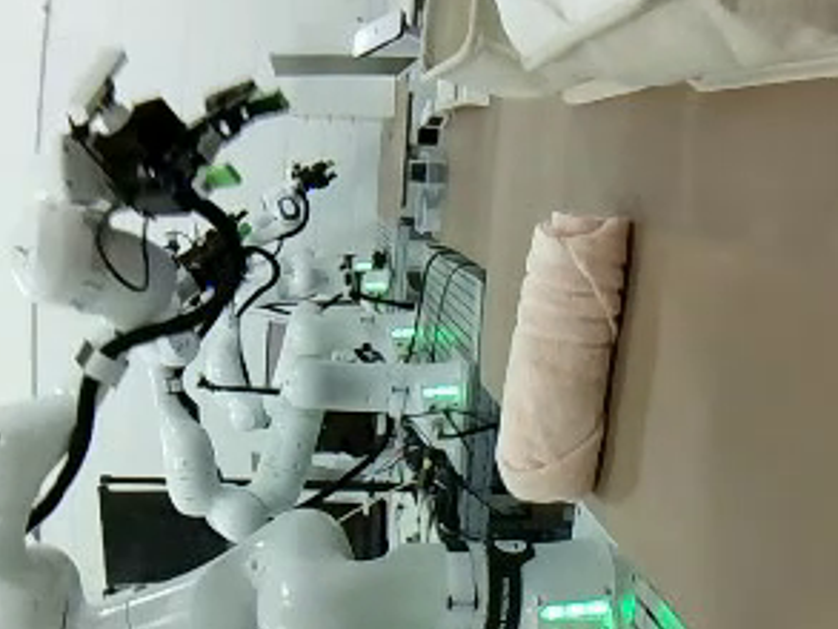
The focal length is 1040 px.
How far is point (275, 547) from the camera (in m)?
1.048
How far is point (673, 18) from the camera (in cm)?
38.2
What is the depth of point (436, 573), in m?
1.119
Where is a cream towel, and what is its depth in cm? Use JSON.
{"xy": [553, 424], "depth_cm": 75.4}
